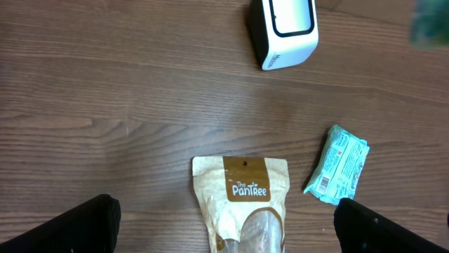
Input: Operator here: in the gripper camera, should I jog up or down to aim at the white scanner seen at (283, 24)? Answer in a sentence.
Output: To be aimed dead at the white scanner seen at (283, 24), I should move in my camera view up.
Input: Determine if the white scanner seen at (283, 24) is positioned left of the end effector. Answer yes or no.
Output: No
Input: Lateral offset direction of the brown PanTree snack pouch seen at (240, 183) relative to the TCP: left or right? Answer in a sentence.
Output: For alignment with the brown PanTree snack pouch seen at (240, 183), the direction of travel is right.
